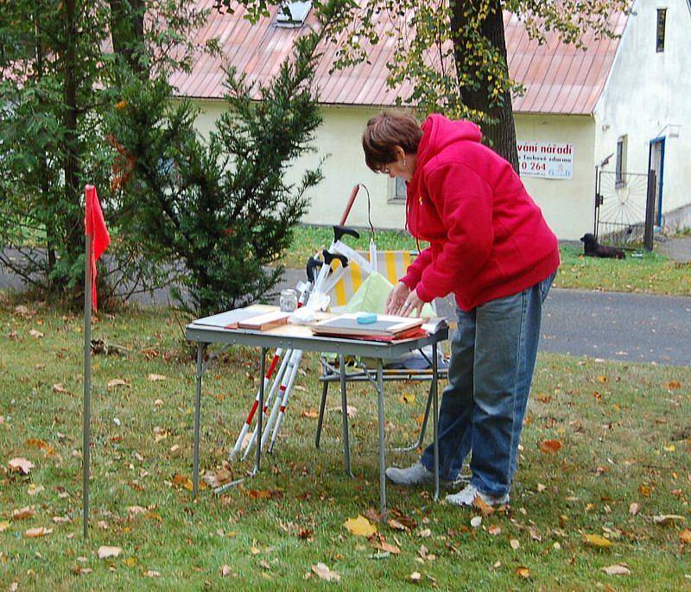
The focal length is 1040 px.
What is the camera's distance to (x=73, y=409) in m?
6.43

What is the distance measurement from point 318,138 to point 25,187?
39.4ft

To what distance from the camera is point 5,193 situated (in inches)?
389

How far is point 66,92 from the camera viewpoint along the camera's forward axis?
9.88m

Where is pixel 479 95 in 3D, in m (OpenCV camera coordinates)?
(1.71, -2.55, 13.17)

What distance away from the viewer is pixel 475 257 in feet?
13.9

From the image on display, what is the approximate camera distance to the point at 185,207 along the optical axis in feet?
24.3

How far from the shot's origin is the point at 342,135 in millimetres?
21219

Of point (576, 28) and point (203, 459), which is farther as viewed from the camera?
point (576, 28)

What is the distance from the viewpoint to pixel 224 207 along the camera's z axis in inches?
295

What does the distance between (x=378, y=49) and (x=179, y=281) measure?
14.2 meters

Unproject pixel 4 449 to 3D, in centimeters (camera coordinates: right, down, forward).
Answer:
(-181, 81, 550)

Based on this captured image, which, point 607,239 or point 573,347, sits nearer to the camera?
point 573,347

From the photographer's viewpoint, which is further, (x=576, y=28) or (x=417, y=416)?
(x=576, y=28)

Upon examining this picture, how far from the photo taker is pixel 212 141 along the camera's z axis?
24.7ft

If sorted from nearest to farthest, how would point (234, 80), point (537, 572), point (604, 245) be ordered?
1. point (537, 572)
2. point (234, 80)
3. point (604, 245)

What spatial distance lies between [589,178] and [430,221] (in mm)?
15937

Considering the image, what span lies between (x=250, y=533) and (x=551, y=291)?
9.77 m

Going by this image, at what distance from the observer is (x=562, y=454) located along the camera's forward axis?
5.70 meters

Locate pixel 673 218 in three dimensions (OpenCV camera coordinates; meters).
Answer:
(7.92, -1.87, 25.03)

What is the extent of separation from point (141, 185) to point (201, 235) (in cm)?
62

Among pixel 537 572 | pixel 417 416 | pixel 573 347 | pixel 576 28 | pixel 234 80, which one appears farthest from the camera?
pixel 576 28

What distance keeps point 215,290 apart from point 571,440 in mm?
2829
